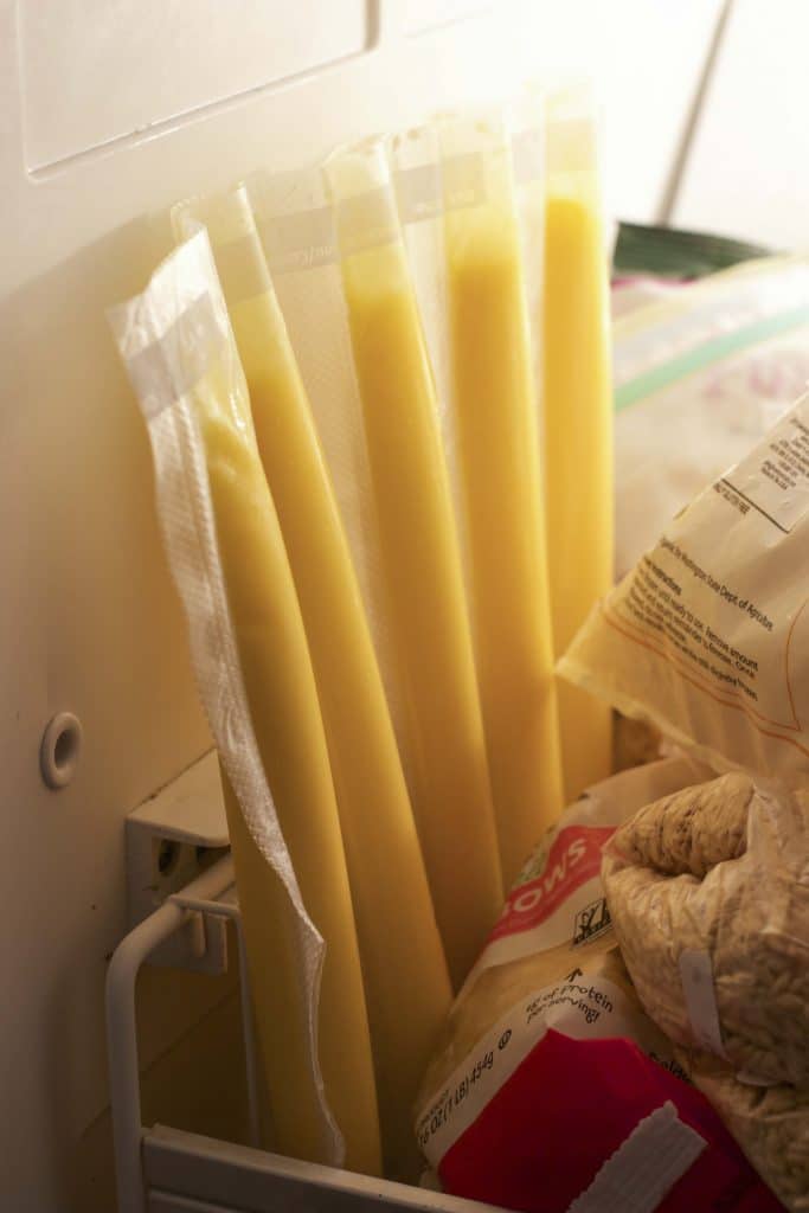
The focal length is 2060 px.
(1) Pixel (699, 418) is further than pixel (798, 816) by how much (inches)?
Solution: 8.7
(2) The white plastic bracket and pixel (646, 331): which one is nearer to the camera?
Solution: white plastic bracket
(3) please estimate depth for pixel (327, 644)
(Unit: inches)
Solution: 23.1
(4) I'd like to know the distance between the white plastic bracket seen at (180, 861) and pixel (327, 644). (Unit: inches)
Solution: 3.5
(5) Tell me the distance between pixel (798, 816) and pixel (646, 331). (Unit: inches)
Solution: 11.5
